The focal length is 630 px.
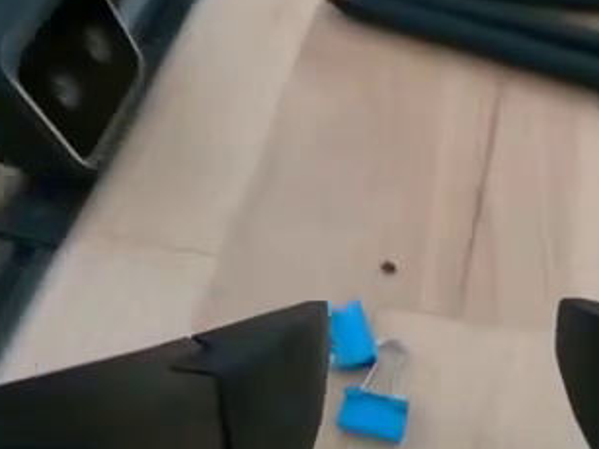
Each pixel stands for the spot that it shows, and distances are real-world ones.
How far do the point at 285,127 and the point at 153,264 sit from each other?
0.058 m

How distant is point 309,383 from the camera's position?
0.092 m

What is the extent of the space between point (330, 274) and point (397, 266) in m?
0.018

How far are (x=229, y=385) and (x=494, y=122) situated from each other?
15.0cm

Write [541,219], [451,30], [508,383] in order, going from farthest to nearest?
[451,30], [541,219], [508,383]

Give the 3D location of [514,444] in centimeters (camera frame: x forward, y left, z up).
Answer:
(14.3, -5.0, -5.1)

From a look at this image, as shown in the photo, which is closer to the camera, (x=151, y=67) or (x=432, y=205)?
(x=432, y=205)

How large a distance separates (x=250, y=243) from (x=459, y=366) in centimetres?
6.7

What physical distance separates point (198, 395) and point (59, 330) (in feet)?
0.427

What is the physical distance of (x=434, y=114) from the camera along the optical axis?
0.641 feet

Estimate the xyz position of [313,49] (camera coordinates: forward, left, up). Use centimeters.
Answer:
(21.7, -0.5, 6.0)

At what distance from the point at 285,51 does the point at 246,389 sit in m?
0.168

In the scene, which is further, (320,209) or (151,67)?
(151,67)

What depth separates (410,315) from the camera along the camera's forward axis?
163mm

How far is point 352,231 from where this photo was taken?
0.178 metres

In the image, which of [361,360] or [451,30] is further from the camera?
[451,30]

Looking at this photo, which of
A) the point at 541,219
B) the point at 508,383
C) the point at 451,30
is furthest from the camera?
the point at 451,30

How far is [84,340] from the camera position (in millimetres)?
174

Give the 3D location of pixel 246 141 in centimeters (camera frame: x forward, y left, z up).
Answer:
(20.0, 1.6, 2.6)

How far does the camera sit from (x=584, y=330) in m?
0.093

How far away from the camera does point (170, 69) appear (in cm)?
22.1

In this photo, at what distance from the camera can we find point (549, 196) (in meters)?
0.174

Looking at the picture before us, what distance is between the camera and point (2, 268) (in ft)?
0.620
